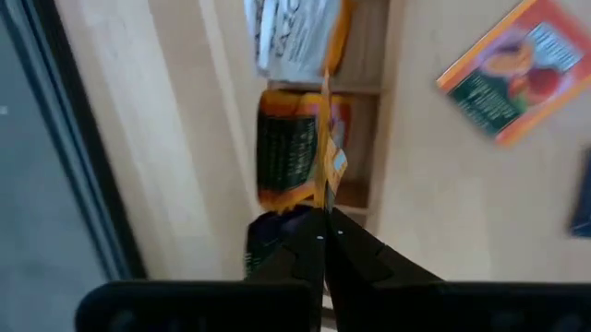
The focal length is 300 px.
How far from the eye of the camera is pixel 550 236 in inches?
8.21

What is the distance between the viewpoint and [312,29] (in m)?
0.152

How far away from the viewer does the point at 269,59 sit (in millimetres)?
150

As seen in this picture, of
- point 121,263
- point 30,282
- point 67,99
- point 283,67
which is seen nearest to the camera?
point 283,67

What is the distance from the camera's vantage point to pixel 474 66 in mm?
195

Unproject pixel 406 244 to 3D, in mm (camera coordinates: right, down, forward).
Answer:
(87, 60, 238)

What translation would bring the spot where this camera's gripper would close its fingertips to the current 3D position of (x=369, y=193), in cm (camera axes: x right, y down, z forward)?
(4.6, 0.0, 12.5)

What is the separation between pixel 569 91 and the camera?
7.25 inches

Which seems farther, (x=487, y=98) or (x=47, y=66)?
(x=47, y=66)

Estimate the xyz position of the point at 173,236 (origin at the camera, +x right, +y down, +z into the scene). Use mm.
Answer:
(-126, 68, 301)

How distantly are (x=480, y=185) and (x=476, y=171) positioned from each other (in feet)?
0.037

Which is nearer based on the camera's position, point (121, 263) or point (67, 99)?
point (67, 99)

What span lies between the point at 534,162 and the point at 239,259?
0.250 meters

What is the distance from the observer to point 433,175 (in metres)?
0.221

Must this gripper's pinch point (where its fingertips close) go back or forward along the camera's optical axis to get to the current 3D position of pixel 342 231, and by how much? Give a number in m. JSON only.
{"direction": "back", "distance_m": 0.026}

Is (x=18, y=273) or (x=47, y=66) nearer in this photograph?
(x=47, y=66)

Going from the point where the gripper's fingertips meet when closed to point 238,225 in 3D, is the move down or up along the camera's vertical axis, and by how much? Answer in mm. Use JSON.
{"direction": "down", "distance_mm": 33}

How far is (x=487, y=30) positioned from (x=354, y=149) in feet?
0.379

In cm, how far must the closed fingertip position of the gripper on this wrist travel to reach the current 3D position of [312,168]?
6.2

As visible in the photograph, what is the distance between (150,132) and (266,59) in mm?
179

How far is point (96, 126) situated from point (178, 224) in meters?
0.127

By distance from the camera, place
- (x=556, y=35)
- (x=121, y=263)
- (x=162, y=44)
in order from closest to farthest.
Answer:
1. (x=556, y=35)
2. (x=162, y=44)
3. (x=121, y=263)

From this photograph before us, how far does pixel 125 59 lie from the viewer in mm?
269

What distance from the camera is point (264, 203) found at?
0.547 feet

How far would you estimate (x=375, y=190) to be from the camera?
0.767ft

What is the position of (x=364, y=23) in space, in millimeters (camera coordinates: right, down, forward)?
(46, -102, 207)

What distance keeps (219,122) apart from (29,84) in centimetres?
19.9
